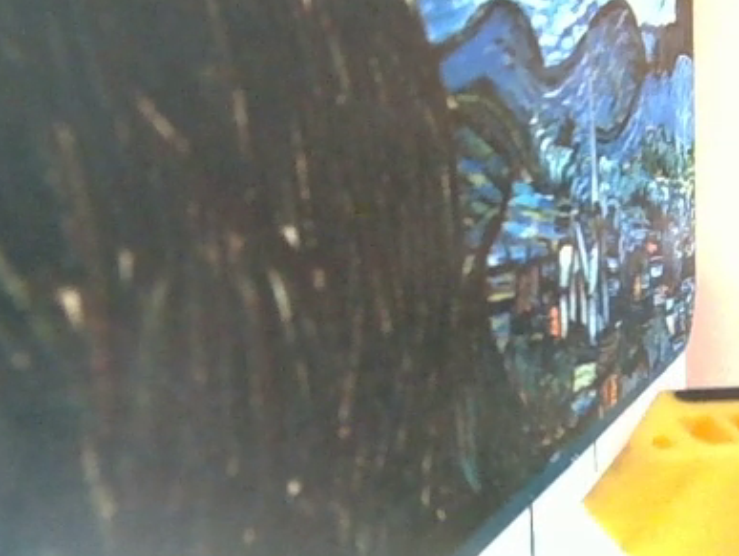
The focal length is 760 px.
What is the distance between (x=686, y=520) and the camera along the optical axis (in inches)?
6.37

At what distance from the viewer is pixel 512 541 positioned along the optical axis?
0.276 meters

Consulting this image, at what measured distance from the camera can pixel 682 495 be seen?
15.8 centimetres

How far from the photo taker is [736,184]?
0.664 m

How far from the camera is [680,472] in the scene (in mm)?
155

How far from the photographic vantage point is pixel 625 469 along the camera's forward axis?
5.95 inches

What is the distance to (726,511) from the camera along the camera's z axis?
164 mm
